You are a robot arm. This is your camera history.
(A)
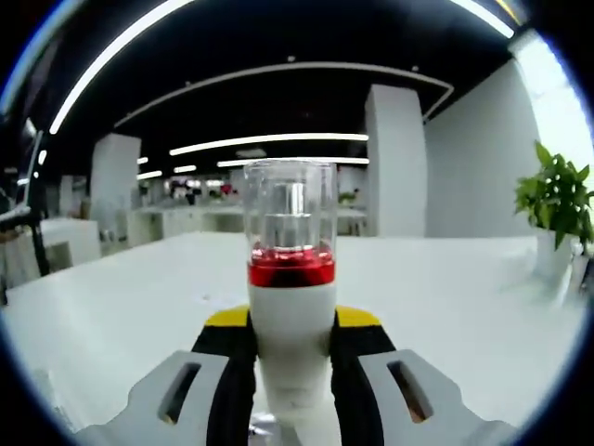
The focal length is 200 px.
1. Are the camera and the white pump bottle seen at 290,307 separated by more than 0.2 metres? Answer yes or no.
no
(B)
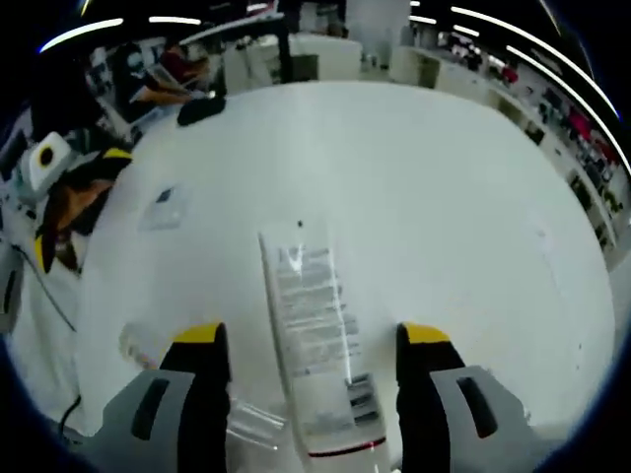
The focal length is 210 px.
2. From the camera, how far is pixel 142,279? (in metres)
0.14 metres
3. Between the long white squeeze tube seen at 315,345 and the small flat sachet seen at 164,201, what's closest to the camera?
the long white squeeze tube
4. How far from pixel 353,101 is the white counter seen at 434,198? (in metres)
0.24 metres
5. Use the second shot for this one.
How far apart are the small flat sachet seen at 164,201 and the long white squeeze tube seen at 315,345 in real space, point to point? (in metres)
0.21 metres
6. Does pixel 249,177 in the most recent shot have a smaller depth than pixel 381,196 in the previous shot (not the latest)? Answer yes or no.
yes
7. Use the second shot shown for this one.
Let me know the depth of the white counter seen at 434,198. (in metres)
0.18 metres
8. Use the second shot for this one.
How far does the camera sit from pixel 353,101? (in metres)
0.31 metres
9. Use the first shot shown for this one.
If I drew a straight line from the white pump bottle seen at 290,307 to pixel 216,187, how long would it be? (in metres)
5.21 metres
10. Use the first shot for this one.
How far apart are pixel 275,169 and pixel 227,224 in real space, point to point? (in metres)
3.13 metres
